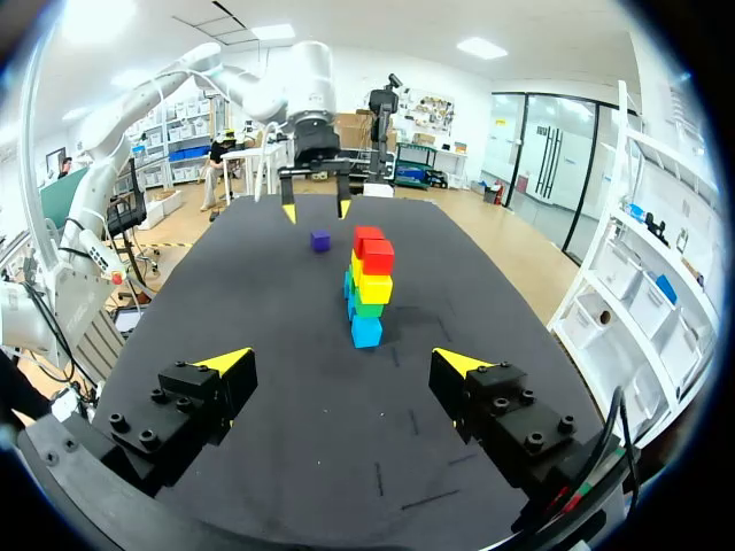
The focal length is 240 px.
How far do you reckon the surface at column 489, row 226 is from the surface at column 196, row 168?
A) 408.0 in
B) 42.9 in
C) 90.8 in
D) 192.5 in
D
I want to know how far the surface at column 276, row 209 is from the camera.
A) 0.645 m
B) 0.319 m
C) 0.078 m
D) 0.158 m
A
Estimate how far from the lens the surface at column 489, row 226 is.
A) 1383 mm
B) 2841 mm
B
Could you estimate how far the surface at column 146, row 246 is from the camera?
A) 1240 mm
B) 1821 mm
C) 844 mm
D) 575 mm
B
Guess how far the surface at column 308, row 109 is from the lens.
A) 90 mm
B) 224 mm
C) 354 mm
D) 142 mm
C
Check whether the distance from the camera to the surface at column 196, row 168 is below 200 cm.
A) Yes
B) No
B
